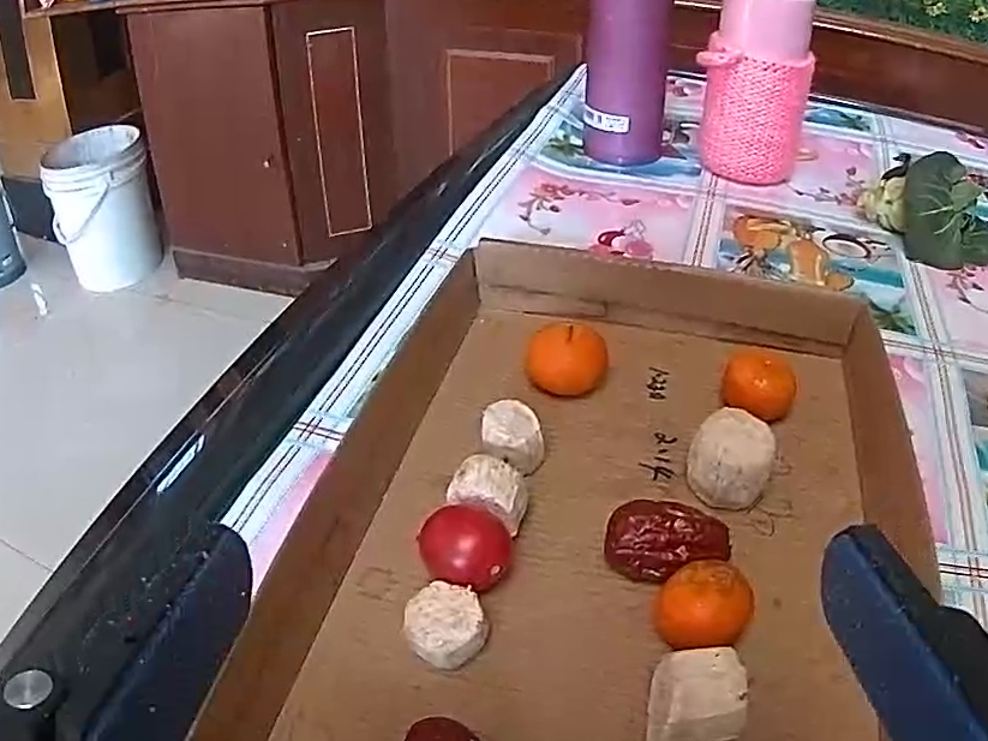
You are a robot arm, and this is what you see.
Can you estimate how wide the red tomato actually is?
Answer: 3.3 cm.
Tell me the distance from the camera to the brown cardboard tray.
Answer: 26.6 cm.
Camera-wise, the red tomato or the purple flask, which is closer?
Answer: The red tomato.
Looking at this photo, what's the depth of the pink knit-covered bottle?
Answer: 47.9 cm.
